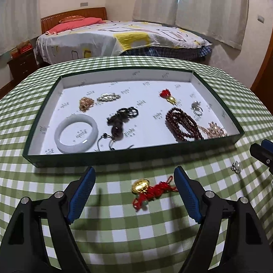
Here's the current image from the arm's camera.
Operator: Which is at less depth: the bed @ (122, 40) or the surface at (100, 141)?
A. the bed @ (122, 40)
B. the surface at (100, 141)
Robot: B. the surface at (100, 141)
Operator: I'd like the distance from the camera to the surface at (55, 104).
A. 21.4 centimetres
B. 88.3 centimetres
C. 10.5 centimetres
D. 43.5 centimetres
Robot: A. 21.4 centimetres
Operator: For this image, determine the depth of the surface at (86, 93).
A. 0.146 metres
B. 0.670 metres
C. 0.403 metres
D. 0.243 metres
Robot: D. 0.243 metres
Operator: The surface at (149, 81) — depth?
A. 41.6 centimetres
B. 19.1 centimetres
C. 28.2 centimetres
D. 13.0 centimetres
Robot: C. 28.2 centimetres
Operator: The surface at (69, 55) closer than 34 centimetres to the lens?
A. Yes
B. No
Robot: B. No
